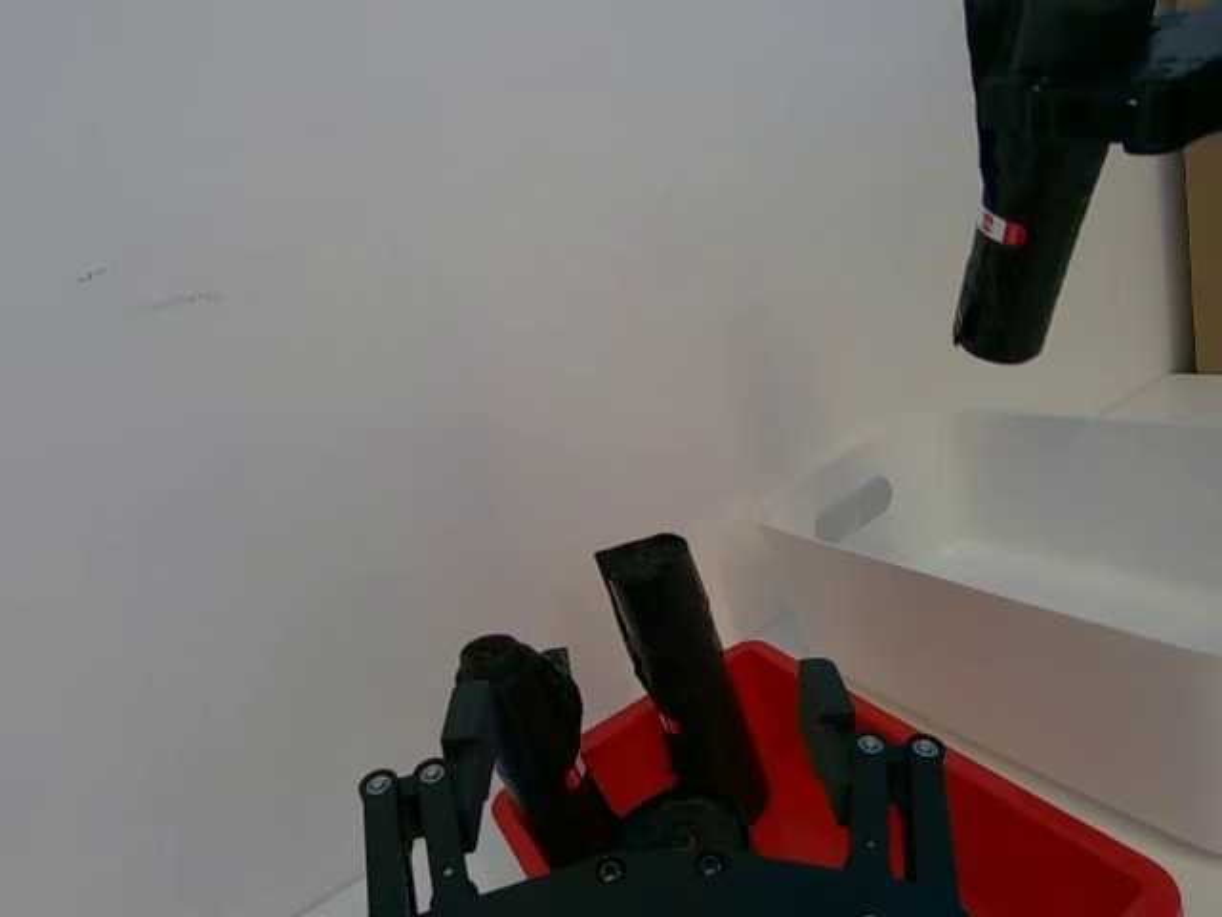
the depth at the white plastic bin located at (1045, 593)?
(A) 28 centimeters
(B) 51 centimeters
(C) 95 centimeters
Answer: (B)
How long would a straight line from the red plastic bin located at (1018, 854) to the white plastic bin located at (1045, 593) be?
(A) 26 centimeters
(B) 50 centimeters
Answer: (A)
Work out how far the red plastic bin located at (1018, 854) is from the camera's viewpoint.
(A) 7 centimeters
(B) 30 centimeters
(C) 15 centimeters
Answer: (B)
